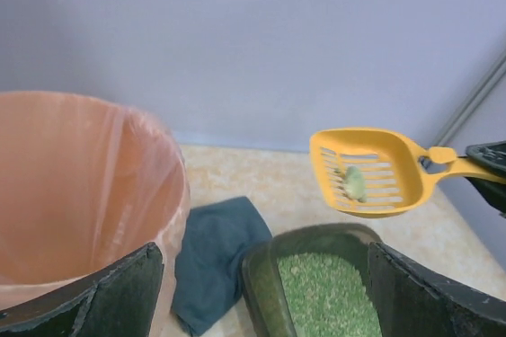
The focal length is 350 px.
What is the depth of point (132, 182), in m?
0.403
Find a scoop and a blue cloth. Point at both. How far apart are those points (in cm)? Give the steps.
Scoop: at (383, 155), depth ≈ 37.3 cm
Blue cloth: at (224, 228), depth ≈ 58.1 cm
Difference across the image ≈ 21.3 cm
Depth difference = 58.1 - 37.3 = 20.8 cm
Distance = √(difference across the image² + depth difference²) = √(21.3² + 20.8²) = 29.8 cm
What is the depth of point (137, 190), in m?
0.402
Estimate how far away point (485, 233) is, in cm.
87.1
